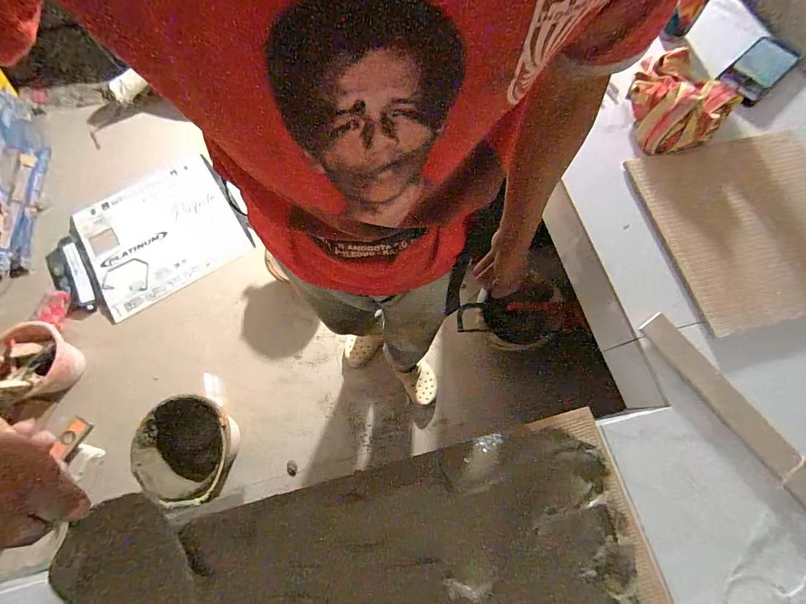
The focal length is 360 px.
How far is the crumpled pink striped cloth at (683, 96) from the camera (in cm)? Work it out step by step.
Edges: (713, 79), (646, 155)
Physical size ≈ 16.3 cm
Size in pixels = sqrt((713 - 646)^2 + (155 - 79)^2) = 101 px
Depth = focal length * physical size / size in pixels = 360 * 16.3 / 101 = 58.1 cm
